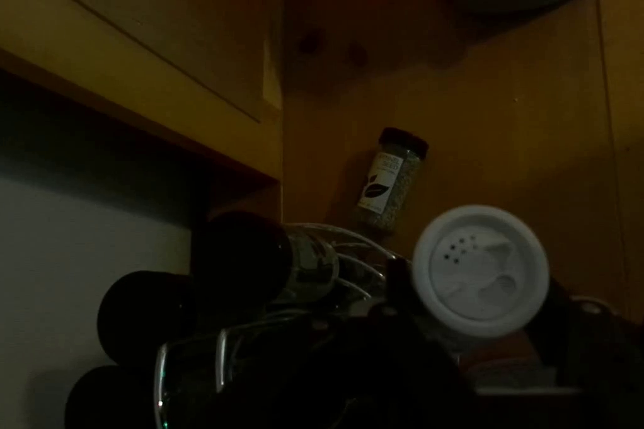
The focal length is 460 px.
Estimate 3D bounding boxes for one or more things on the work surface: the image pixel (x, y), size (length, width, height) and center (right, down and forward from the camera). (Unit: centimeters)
1. dark round object: [405, 139], [4.1, 1.5, 3.9], [7.7, -6.2, 41.7] cm

